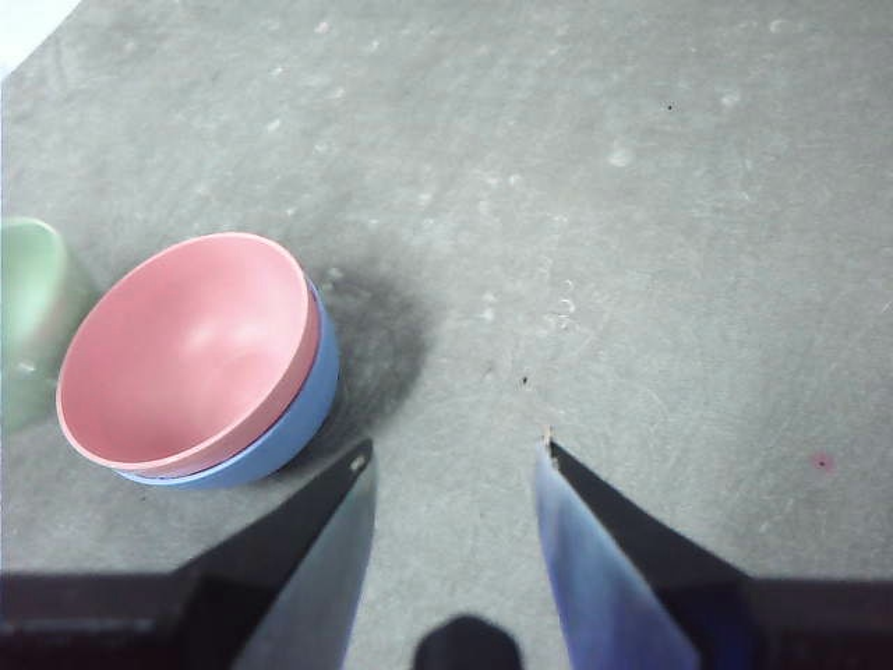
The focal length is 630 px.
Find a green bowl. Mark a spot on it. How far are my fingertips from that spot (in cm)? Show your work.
Where the fingertips would meet: at (457, 454), depth ≈ 13.4 cm
Green bowl: at (48, 328), depth ≈ 41.6 cm
Ahead = object depth - fingertip depth = 41.6 - 13.4 = 28.2 cm
Right of the fingertips ≈ -27.0 cm
Down from the fingertips ≈ -2.9 cm
Distance = √(ahead² + right² + down²) = √(28.2² + (-27.0)² + (-2.9)²) = 39.1 cm
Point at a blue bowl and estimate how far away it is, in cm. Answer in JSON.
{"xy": [304, 415], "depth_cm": 32.9}
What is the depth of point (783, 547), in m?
0.298
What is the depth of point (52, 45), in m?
0.793
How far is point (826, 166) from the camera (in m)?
0.397
